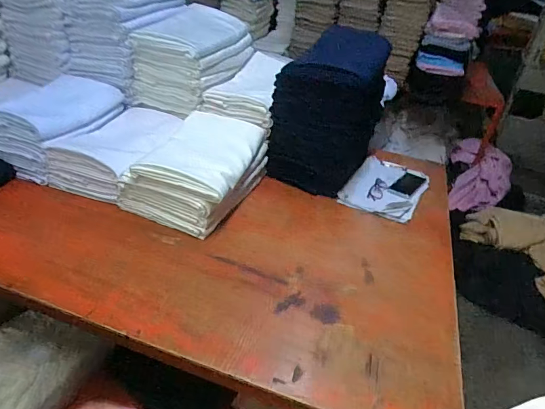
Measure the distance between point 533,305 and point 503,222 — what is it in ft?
1.697

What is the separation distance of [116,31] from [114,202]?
2.167 feet

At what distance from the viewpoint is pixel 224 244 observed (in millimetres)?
989

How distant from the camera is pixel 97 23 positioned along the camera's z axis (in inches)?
54.26

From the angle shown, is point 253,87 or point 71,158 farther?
point 253,87

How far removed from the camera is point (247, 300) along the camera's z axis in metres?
0.846

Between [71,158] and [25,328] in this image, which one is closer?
[71,158]

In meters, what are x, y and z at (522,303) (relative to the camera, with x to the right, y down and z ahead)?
(1.328, 0.525, 2.073)

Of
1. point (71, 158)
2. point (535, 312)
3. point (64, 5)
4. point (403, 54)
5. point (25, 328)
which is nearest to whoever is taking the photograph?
point (71, 158)

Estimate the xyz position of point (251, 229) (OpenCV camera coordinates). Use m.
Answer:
(-0.058, 0.070, 1.067)

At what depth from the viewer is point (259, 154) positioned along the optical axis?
48.08 inches

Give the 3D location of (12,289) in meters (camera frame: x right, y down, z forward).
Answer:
(-0.571, 0.187, 0.856)

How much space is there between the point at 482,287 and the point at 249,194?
1.697m

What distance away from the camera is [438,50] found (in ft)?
7.870

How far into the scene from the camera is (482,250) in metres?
2.277

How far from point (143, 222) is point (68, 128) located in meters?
0.433

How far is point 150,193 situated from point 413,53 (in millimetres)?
2059

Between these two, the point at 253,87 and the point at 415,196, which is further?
the point at 253,87

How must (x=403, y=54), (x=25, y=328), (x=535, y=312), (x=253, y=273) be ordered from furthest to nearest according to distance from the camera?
(x=403, y=54) > (x=535, y=312) > (x=25, y=328) > (x=253, y=273)

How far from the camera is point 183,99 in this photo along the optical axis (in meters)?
1.364

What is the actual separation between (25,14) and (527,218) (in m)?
2.717

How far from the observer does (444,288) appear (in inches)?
36.50

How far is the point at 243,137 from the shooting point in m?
1.209
